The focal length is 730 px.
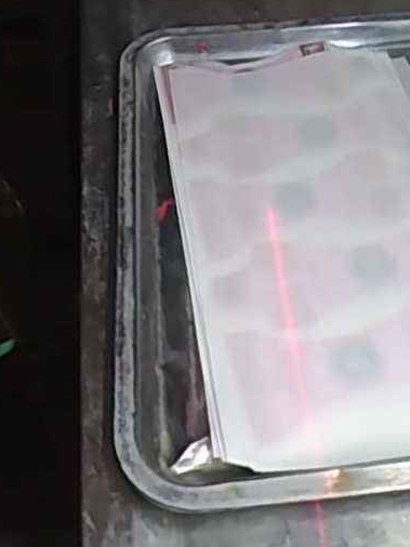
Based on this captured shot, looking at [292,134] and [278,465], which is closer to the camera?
[278,465]

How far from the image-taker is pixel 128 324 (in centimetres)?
38.0

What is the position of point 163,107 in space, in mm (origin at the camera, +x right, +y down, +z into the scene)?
(-28, -114, 495)

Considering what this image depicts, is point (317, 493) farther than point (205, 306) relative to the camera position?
No

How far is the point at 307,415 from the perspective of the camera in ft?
1.168

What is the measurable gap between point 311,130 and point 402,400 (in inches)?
7.82

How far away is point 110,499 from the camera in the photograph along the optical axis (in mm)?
342

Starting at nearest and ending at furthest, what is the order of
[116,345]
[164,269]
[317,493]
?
[317,493]
[116,345]
[164,269]

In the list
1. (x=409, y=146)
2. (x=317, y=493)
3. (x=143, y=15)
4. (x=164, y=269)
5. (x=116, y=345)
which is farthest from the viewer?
(x=143, y=15)

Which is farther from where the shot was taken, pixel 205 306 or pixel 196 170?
pixel 196 170

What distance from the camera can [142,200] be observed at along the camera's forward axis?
0.434 meters

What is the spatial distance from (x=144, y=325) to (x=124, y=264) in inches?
1.49

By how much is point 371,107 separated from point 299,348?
0.638 feet

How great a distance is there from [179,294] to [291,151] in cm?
13.0

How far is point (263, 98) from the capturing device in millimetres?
501

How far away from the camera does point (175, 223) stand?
44.2 centimetres

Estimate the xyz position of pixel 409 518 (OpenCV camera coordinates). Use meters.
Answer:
(0.091, 0.108, 0.333)

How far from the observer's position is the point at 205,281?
410mm

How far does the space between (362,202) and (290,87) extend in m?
0.115

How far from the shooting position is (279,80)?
511mm

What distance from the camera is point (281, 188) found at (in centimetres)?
45.2

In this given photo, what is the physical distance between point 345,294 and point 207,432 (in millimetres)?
111

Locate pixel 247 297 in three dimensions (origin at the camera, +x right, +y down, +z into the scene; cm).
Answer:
(2.3, 1.3, 40.3)
